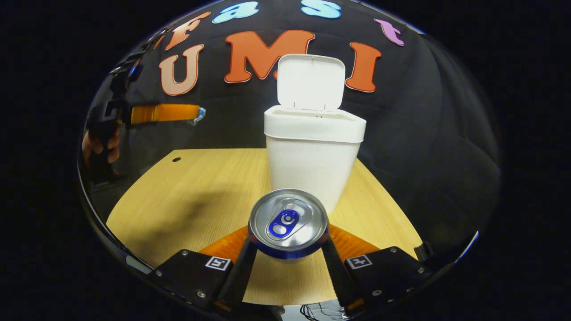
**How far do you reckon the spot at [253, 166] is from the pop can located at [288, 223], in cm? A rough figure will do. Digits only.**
51

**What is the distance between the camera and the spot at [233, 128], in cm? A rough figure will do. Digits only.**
65

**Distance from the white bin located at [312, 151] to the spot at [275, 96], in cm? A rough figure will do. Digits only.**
42

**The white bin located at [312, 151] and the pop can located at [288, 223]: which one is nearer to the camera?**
pop can

